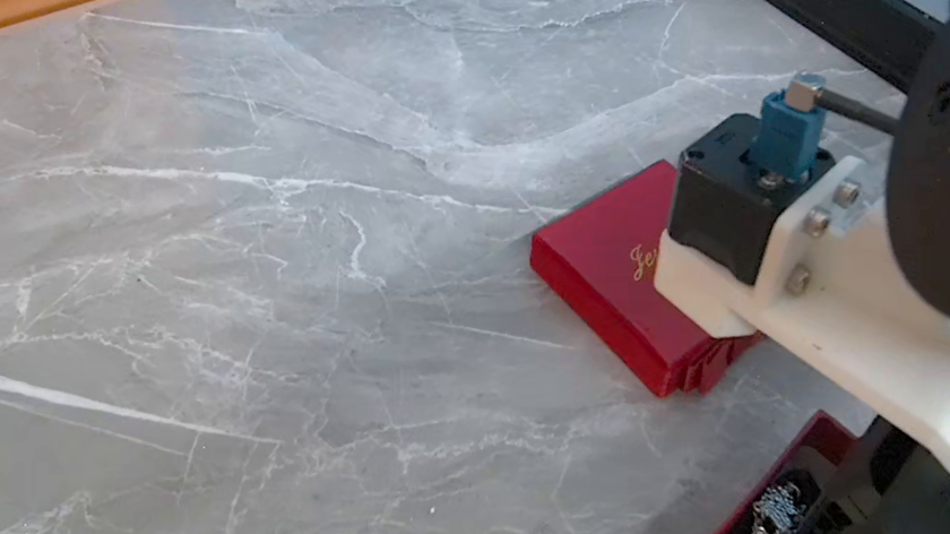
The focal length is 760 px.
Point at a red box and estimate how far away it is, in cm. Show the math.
Location: (598, 247)
Edges: (593, 200), (704, 393)
Span in pixels = sqrt((704 - 593)^2 + (393 - 200)^2) = 223 px
Actual span: about 9.5 cm
Distance = focal length * actual span / span in pixels = 760 * 9.5 / 223 = 32.4 cm
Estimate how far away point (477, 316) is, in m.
0.337
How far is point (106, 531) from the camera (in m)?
0.270
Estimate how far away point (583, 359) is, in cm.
32.4
